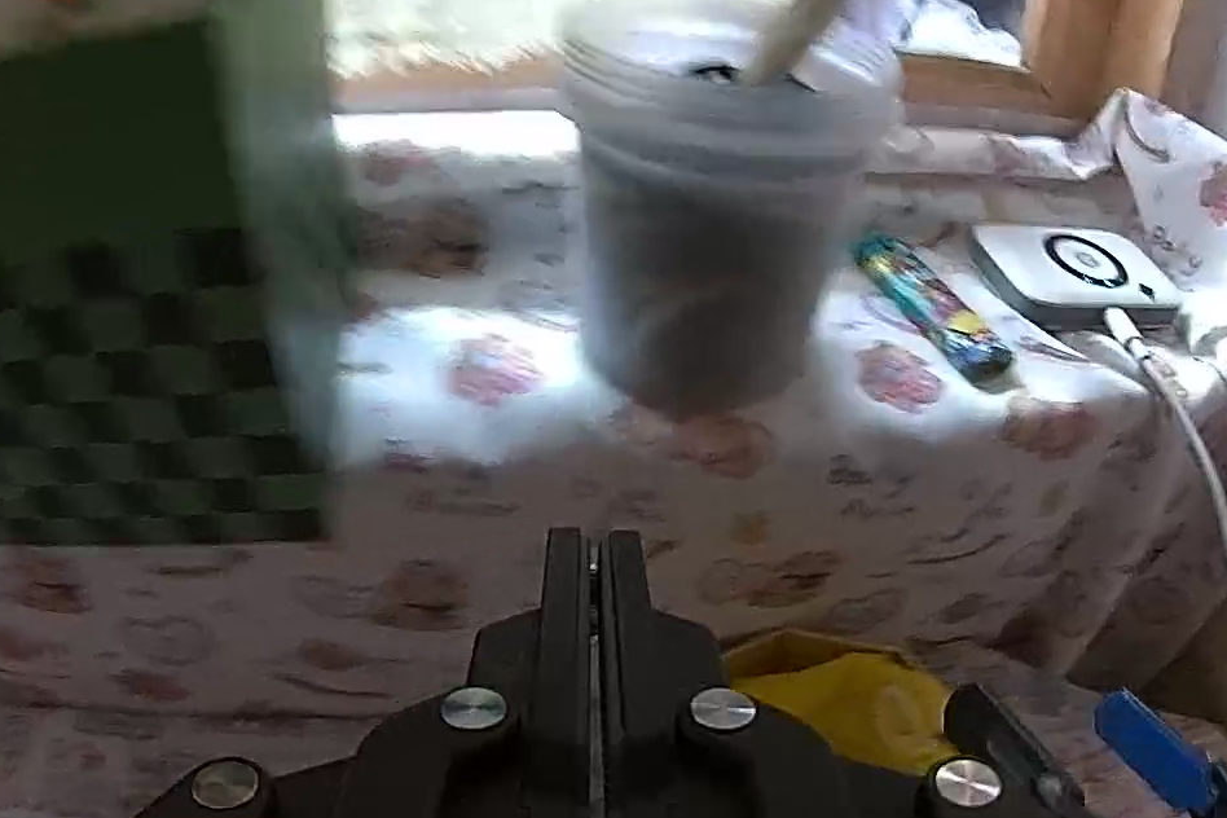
[request] Is the plastic cup sitting left or right of the green checkered box at (27, 295) in the photo?
[reply] right
[request] If a person carried the plastic cup to the green checkered box at (27, 295), would they be moving it farther from the camera or closer to the camera?
[reply] closer
[request] With the gripper camera view in mind, would the plastic cup be wider than 100 millimetres? Answer yes or no.
[reply] no
